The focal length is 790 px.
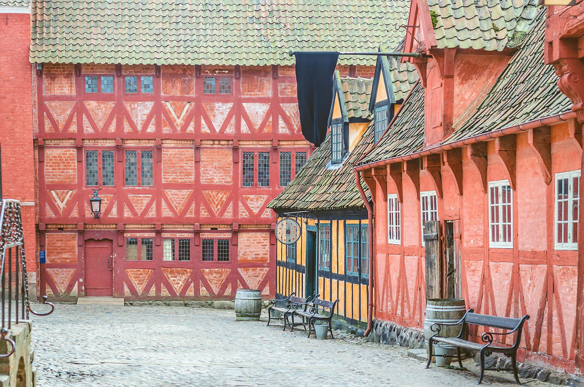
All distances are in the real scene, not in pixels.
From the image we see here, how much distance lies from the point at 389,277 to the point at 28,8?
15939 mm

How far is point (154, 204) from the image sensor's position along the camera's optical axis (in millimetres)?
25797

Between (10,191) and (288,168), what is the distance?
8860 millimetres

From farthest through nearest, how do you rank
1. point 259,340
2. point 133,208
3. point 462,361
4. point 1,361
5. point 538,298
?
point 133,208 > point 259,340 > point 462,361 > point 538,298 > point 1,361

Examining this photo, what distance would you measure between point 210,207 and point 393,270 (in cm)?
1167

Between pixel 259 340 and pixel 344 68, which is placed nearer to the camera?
pixel 259 340

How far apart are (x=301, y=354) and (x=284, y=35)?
15305 millimetres

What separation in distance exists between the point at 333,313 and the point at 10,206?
12.2m

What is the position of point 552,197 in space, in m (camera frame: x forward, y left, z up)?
(9.31, -3.07, -0.05)

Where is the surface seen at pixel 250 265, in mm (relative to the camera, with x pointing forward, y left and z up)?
(26266, 1385, -2399)

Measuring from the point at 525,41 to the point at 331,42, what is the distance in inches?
565

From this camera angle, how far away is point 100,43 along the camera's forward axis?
83.7ft

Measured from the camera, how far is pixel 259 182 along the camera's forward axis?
26266mm

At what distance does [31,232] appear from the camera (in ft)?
81.7

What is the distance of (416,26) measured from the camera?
13.6 meters

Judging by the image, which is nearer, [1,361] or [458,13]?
[1,361]

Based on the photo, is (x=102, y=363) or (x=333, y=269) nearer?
(x=102, y=363)

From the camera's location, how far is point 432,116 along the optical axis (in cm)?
1337

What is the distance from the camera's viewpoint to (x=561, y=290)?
9.13 m

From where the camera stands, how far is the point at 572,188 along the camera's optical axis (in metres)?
8.88

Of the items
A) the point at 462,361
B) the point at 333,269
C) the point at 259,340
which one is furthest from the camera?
the point at 333,269

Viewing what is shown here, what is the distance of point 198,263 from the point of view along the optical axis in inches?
1025

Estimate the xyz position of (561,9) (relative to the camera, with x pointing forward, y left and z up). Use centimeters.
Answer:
(818, -278, 190)
